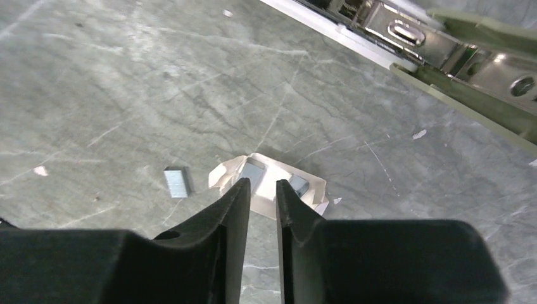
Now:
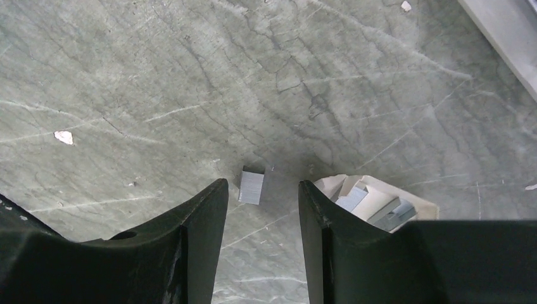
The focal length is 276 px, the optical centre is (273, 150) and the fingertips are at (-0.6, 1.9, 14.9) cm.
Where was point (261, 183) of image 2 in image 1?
[183, 179]
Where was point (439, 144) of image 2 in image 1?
[312, 113]
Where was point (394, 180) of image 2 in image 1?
[289, 154]
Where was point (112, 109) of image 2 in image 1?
[63, 142]
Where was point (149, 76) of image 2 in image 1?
[79, 112]
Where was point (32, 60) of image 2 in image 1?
[6, 119]
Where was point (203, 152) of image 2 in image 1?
[135, 162]
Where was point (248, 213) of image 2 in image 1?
[188, 207]
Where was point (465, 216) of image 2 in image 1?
[373, 176]
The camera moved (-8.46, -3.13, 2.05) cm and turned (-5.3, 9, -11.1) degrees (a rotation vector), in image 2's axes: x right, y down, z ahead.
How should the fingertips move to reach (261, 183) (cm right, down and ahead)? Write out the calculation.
In image 1: (183, 179)
Lens distortion: small
With the camera's turn undone = (183, 179) rotated by (5.3, -9, 11.1) degrees = (131, 131)
Shift in x = 131 - 261 = -130 px
Pixels from centre = 131 - 273 = -142 px
Depth = (focal length * move right - pixels from centre * move ahead) / shift = (276 * (-8.46) - (-142) * 2.05) / (-130) = (-2334.96 - (-291.1)) / (-130) = -2043.86 / (-130) = 15.7 cm
Right of the camera = (x - centre x) * depth / focal length = (261 - 273) * 15.7 / 276 = -0.7 cm
Down from the camera = (y - centre y) * depth / focal length = (183 - 150) * 15.7 / 276 = 1.9 cm
Offset = (right, down, depth) - fingertips = (-0.7, 1.9, 15.7) - (-0.6, 1.9, 14.9) = (-0.1, 0.0, 0.8) cm
Between the fingers? maybe
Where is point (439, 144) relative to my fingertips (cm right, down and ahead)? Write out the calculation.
In image 1: (312, 113)
Lens distortion: small
With the camera's turn undone = (312, 113) rotated by (5.3, -9, 11.1) degrees = (278, 91)
Shift in x = 278 - 439 = -161 px
Pixels from centre = 278 - 273 = 5 px
Depth = (focal length * move right - pixels from centre * move ahead) / shift = (276 * (-8.46) - 5 * 2.05) / (-161) = (-2334.96 - 10.25) / (-161) = -2345.21 / (-161) = 14.6 cm
Right of the camera = (x - centre x) * depth / focal length = (439 - 273) * 14.6 / 276 = 8.8 cm
Down from the camera = (y - centre y) * depth / focal length = (144 - 150) * 14.6 / 276 = -0.3 cm
Offset = (right, down, depth) - fingertips = (8.8, -0.3, 14.6) - (-0.6, 1.9, 14.9) = (9.4, -2.2, -0.3) cm
Between the fingers? no
